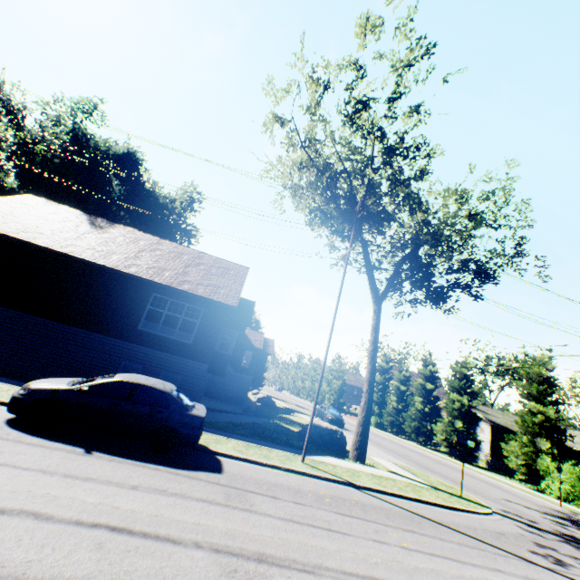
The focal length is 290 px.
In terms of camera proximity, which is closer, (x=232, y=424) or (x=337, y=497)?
(x=337, y=497)

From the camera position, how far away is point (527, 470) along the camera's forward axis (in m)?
23.0

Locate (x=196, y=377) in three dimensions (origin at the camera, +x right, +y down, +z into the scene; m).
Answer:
(-5.03, 4.69, 15.54)

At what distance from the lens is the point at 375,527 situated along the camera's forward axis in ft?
22.6

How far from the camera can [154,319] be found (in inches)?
1359

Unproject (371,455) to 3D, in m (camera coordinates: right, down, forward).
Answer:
(4.81, 9.81, 17.20)

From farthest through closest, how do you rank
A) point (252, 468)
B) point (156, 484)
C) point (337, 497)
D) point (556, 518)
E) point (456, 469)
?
point (456, 469) > point (556, 518) > point (252, 468) > point (337, 497) > point (156, 484)

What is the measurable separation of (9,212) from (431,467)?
31011 millimetres

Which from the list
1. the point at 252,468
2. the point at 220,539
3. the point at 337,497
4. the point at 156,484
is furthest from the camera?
the point at 252,468

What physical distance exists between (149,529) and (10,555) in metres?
1.68

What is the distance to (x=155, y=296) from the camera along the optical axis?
1928 cm

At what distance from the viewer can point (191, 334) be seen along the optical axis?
39.6m

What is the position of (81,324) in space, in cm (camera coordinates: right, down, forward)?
(-1071, 179, 1488)

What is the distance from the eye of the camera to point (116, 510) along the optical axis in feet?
15.3

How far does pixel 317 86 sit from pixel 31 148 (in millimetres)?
35287

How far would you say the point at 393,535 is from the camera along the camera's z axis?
6.77 meters

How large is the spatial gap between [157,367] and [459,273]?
16628mm

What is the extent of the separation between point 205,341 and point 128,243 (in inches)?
352

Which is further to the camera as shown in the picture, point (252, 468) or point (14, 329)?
point (14, 329)

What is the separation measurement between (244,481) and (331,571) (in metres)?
3.42

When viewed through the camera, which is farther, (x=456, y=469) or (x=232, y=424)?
(x=456, y=469)

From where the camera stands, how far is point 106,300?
15.4 meters

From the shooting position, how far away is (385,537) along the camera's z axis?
649 centimetres
